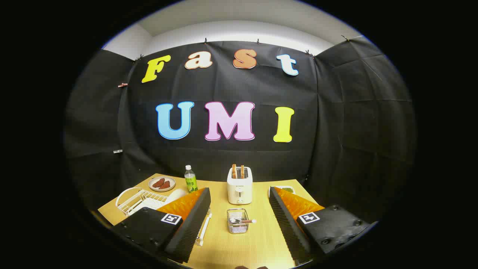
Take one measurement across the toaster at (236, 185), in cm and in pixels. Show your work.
True size ≈ 11.0 cm
Opposite edges: (227, 185), (252, 185)
Size in the image = 252 - 227 = 25 px
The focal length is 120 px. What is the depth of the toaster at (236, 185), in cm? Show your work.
Depth = focal length · true size / size in the image = 120 · 11.0 / 25 = 52.8 cm
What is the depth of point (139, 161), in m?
0.78
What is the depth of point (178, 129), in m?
0.79
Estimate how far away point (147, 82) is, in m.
0.71
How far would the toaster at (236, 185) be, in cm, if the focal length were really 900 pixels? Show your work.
Depth = focal length · true size / size in the image = 900 · 11.0 / 25 = 396.0 cm
